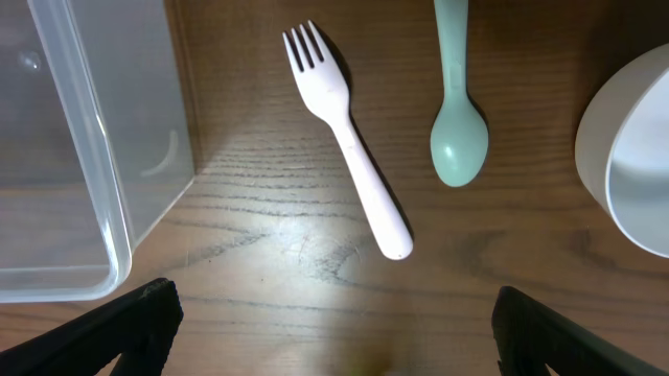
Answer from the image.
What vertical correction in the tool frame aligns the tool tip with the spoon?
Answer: 1.5 cm up.
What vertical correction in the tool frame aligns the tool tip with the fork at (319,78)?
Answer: 4.8 cm up.
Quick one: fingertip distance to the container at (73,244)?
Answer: About 23.5 cm.
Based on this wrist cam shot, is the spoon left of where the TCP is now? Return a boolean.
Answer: False
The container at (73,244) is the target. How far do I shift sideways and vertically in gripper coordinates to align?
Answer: 18.5 cm left, 6.6 cm down.
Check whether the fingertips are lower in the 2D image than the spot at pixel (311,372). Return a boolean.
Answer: False.
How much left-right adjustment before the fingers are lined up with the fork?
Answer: 0.7 cm left.
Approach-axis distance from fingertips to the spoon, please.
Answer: About 11.8 cm.
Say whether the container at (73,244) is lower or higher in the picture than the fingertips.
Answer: Higher.
